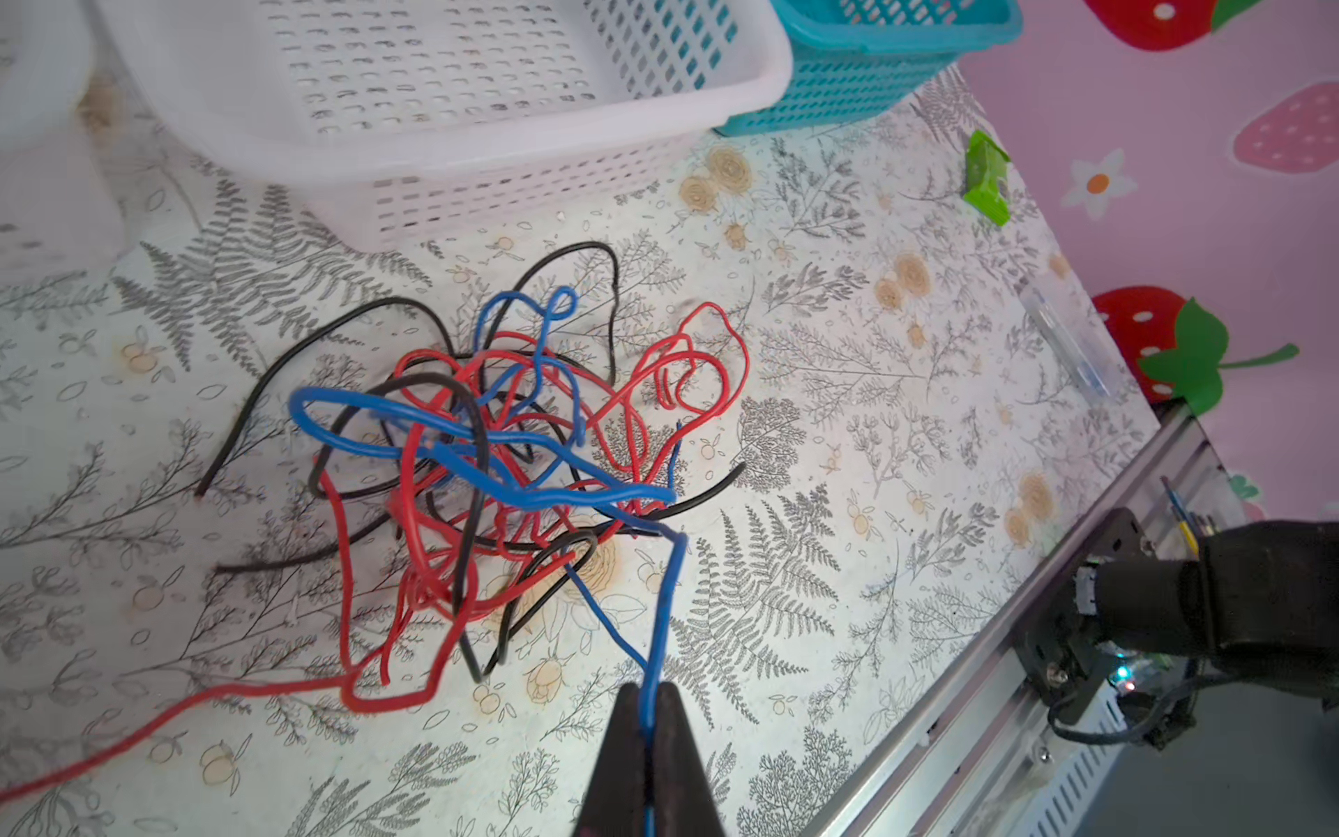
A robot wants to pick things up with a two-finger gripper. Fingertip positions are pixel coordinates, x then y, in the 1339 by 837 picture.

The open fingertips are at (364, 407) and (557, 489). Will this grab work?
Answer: No

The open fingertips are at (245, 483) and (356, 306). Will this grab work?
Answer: No

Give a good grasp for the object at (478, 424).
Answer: [[442, 522], [510, 382]]

